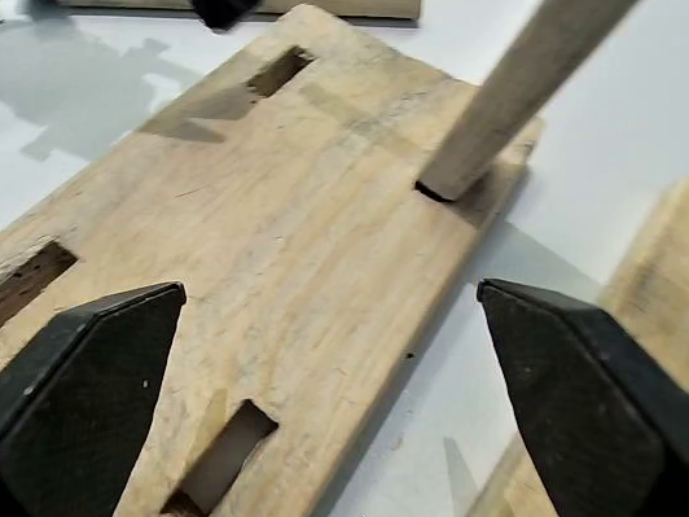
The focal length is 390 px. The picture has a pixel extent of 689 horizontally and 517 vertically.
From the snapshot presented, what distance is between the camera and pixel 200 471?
110 mm

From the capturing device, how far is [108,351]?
0.067m

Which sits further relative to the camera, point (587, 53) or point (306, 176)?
point (306, 176)

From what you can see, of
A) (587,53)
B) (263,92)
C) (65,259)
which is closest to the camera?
(587,53)

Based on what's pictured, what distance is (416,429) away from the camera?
0.465 feet

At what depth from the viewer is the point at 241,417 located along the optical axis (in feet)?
0.385

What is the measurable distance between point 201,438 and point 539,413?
91 mm

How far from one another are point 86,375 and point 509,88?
0.413ft

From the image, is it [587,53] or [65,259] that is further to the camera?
[65,259]

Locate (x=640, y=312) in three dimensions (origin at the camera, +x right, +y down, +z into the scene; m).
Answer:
(0.110, 0.020, 0.148)

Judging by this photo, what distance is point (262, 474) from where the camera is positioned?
11.0cm

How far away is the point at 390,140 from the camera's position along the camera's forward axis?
0.172 metres

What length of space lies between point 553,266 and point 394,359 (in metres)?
0.095

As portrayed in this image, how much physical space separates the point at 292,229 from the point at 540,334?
0.097 meters

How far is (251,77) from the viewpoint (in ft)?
0.609

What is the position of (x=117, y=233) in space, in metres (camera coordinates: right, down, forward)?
(-0.083, -0.009, 0.143)

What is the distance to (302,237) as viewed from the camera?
0.147 m

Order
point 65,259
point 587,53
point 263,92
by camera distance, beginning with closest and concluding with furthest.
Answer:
point 587,53
point 65,259
point 263,92

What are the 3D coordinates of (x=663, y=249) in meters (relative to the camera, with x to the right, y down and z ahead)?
(0.129, -0.004, 0.162)

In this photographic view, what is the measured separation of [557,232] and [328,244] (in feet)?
0.368

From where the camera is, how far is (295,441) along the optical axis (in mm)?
115

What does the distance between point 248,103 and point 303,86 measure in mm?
27

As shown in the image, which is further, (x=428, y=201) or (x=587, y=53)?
(x=428, y=201)
